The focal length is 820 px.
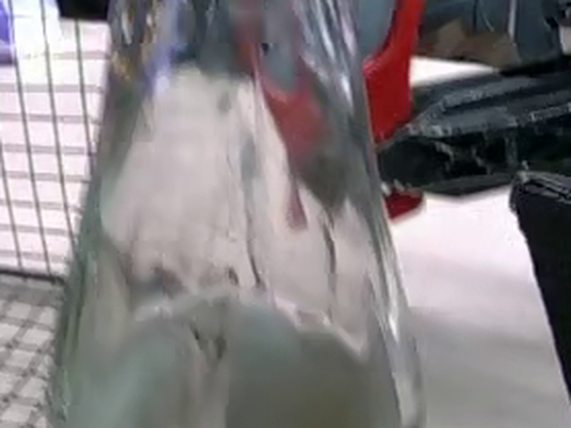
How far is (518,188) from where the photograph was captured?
10.8 centimetres

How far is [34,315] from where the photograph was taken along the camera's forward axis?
0.306m

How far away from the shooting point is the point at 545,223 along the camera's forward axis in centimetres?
10.2

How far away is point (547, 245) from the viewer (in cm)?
10.1

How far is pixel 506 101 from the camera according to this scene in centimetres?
22.3

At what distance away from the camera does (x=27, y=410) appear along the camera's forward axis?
0.256 metres

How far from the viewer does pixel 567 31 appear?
23.6 cm
